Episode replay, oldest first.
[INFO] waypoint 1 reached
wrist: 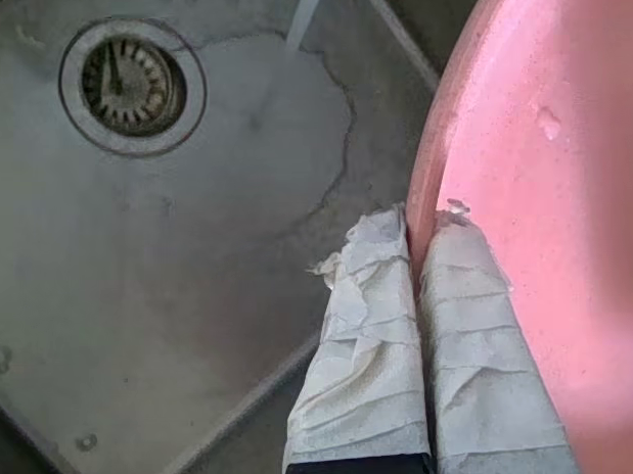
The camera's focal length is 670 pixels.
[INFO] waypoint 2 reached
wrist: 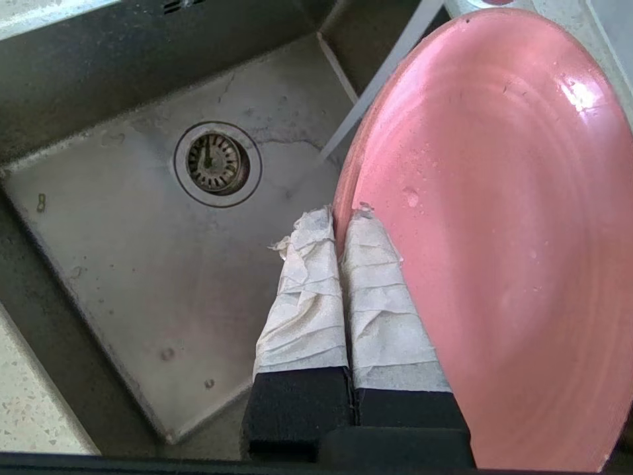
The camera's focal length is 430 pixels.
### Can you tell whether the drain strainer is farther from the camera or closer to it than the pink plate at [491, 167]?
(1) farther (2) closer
(1) farther

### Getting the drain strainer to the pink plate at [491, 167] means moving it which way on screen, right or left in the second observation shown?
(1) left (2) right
(2) right

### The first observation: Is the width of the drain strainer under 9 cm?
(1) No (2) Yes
(1) No

